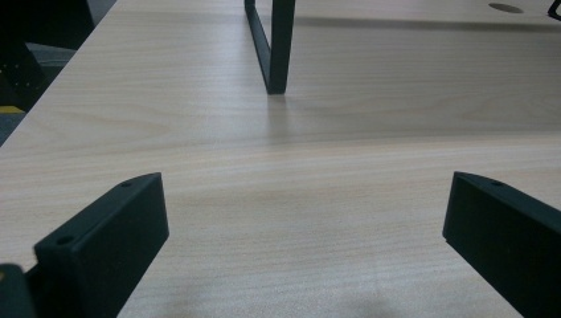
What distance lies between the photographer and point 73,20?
1.07m

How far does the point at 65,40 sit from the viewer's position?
1130mm

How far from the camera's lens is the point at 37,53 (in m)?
1.27
